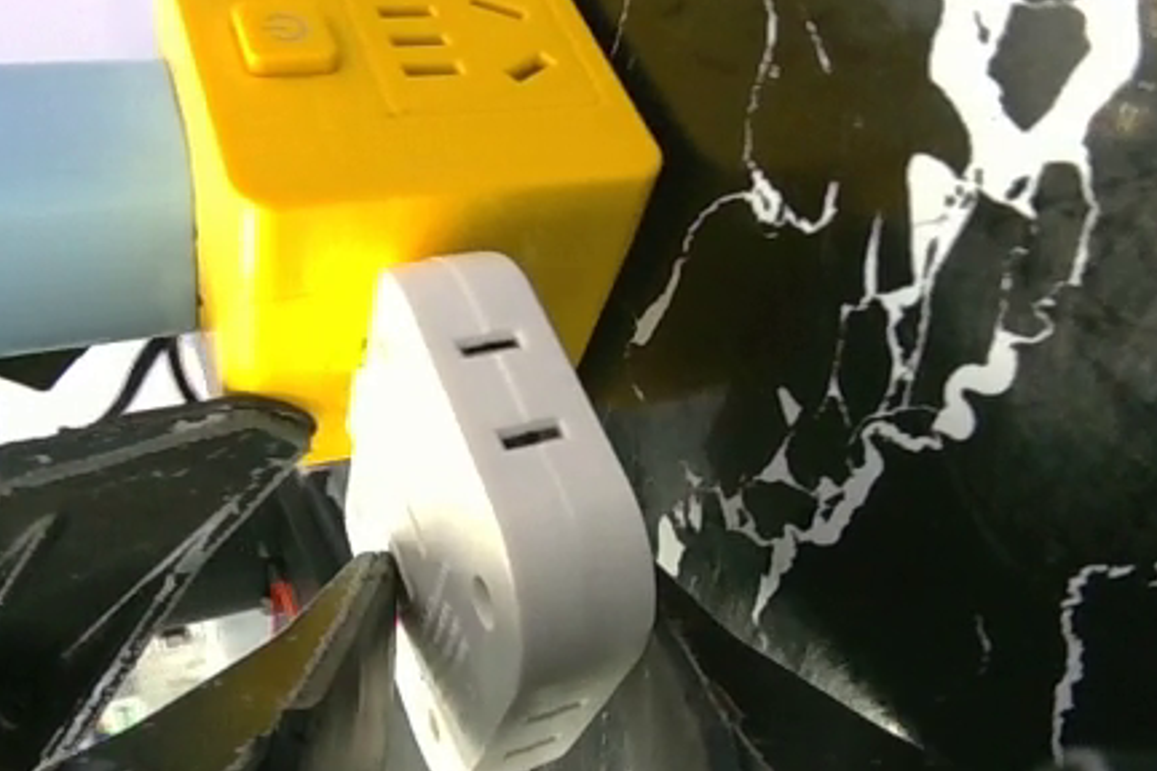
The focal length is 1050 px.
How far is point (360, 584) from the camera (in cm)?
13.1
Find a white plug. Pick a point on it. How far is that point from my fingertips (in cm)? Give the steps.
Where the fingertips would meet: pixel (504, 582), depth ~ 14.9 cm
White plug: pixel (491, 485), depth ~ 10.9 cm
Ahead = object depth - fingertip depth = 10.9 - 14.9 = -4.0 cm
Right of the fingertips ~ -0.1 cm
Down from the fingertips ~ -1.5 cm
Distance = sqrt(ahead**2 + right**2 + down**2) = sqrt((-4.0)**2 + (-0.1)**2 + (-1.5)**2) = 4.3 cm
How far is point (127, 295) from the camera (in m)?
0.155
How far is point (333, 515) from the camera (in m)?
0.388
